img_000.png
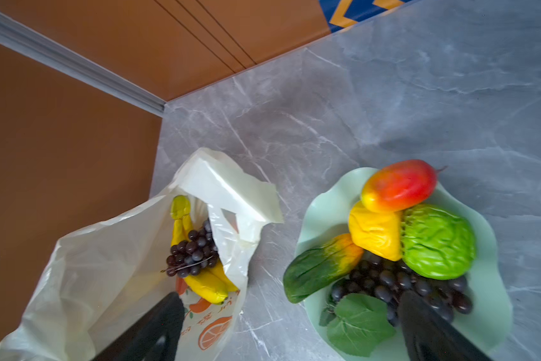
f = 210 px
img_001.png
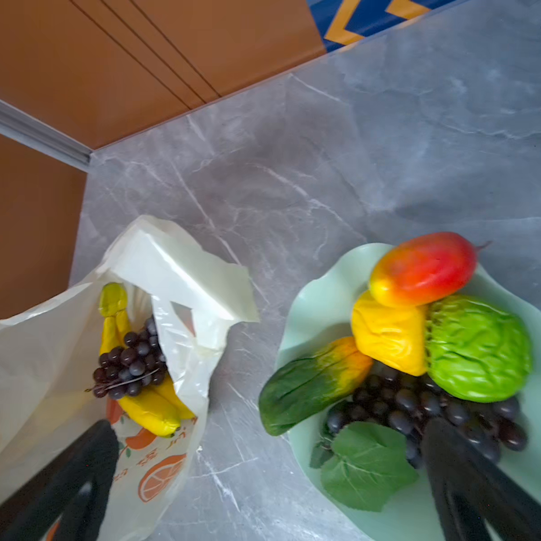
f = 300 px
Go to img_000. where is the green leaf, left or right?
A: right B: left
A
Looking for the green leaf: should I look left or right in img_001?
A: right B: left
A
